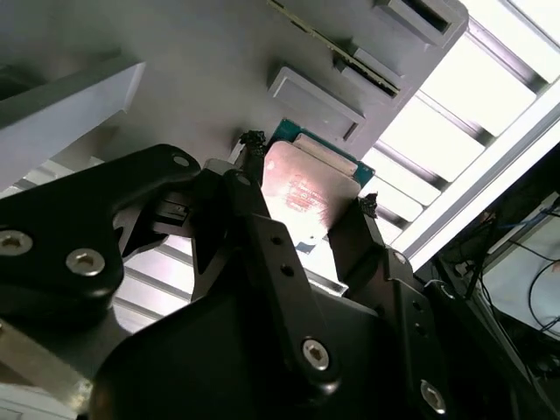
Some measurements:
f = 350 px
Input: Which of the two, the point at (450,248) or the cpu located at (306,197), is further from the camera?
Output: the point at (450,248)
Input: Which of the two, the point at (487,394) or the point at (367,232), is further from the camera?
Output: the point at (367,232)
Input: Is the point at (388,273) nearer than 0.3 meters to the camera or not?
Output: yes
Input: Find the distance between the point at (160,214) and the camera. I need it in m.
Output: 0.102 meters
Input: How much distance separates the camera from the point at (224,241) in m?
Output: 0.096 meters
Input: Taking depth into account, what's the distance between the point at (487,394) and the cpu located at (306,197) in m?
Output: 0.089 meters
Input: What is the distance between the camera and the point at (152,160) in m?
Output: 0.101 meters
